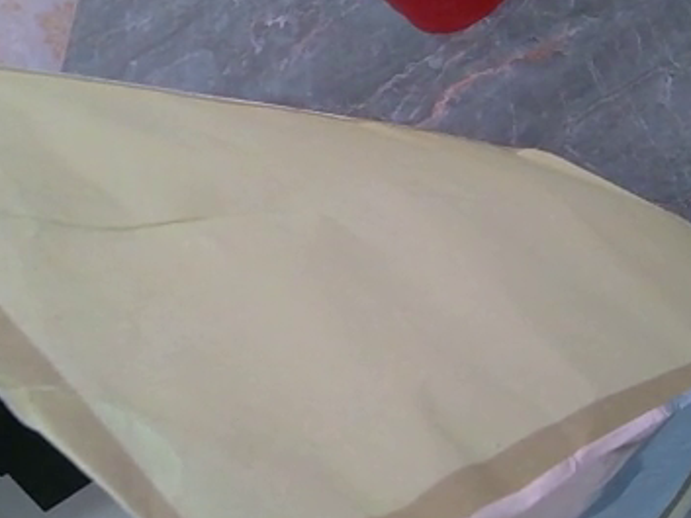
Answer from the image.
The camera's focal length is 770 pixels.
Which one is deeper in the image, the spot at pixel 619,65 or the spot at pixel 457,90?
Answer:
The spot at pixel 457,90
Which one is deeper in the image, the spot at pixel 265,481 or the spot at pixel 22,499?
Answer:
The spot at pixel 22,499
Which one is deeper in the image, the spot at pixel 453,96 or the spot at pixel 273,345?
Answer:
The spot at pixel 453,96
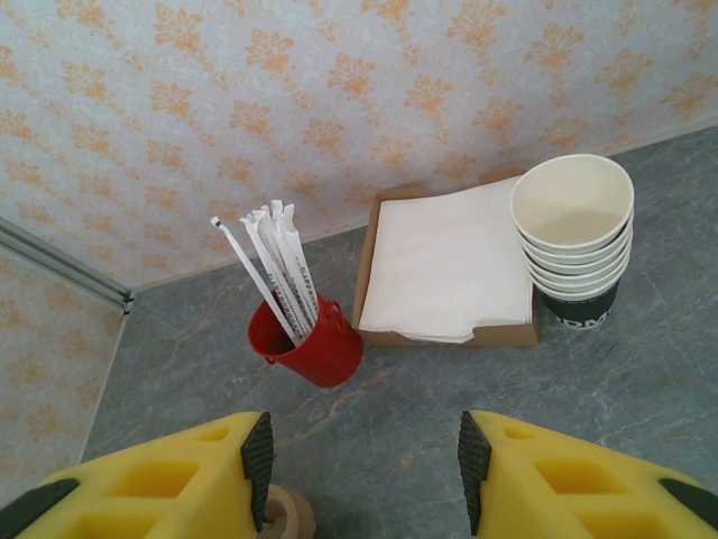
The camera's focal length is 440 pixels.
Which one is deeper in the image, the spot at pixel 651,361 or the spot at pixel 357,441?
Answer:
The spot at pixel 357,441
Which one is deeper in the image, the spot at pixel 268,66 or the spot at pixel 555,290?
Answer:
The spot at pixel 268,66
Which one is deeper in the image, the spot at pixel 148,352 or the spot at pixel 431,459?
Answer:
The spot at pixel 148,352
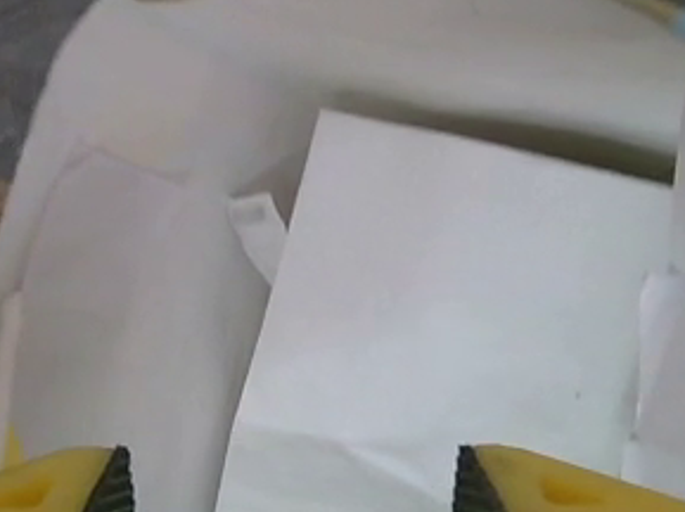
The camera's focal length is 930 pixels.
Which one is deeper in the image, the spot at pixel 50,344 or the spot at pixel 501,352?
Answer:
The spot at pixel 501,352
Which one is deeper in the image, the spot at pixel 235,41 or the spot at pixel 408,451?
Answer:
The spot at pixel 408,451
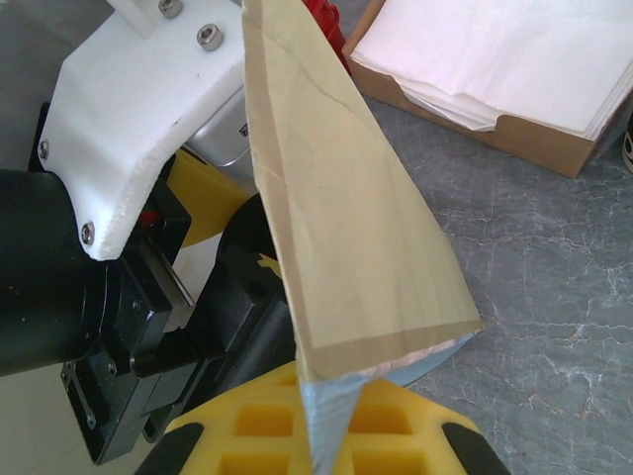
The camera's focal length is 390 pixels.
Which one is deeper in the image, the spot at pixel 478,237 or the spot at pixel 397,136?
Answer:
The spot at pixel 397,136
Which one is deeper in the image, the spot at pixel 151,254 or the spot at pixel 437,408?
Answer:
The spot at pixel 151,254
